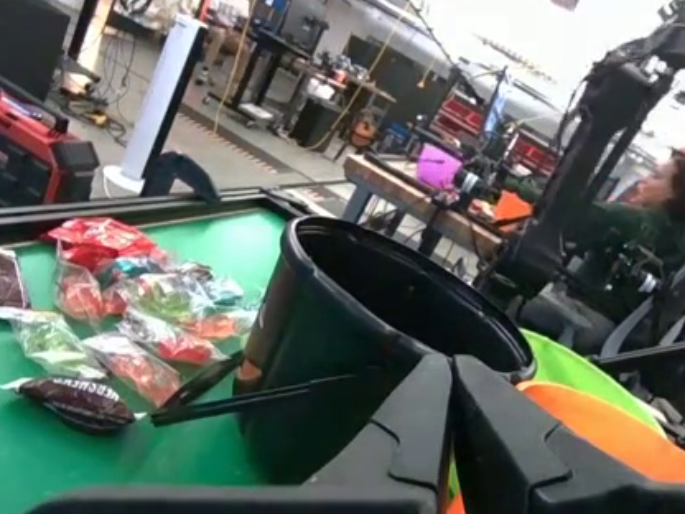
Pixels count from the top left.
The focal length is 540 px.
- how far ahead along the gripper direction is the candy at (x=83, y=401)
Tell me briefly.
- 5.9 inches.
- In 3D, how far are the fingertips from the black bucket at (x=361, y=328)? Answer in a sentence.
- That's about 5.1 inches.
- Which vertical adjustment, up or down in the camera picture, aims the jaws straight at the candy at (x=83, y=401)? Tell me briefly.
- Looks like down.
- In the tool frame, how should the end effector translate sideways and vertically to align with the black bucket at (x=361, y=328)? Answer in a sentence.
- Move 1.2 inches left and 1.6 inches down.
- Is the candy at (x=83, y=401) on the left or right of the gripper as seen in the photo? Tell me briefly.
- Should be left.
